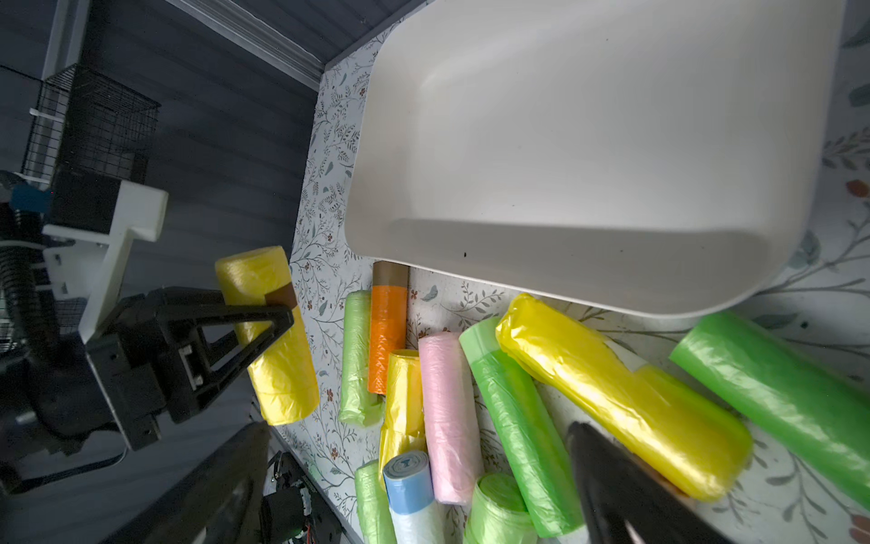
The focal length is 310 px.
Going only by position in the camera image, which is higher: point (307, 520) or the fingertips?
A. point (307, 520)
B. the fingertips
B
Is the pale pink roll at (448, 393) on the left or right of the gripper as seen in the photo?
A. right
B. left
A
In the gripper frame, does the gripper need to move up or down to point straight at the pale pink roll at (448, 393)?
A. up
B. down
B
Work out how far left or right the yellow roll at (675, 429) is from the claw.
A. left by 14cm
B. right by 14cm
B
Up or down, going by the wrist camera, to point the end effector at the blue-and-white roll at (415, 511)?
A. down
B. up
A
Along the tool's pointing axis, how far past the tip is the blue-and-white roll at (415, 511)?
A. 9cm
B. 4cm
A
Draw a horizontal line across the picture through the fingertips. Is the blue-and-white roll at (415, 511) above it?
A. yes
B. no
B
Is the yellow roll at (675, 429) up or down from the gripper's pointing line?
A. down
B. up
A
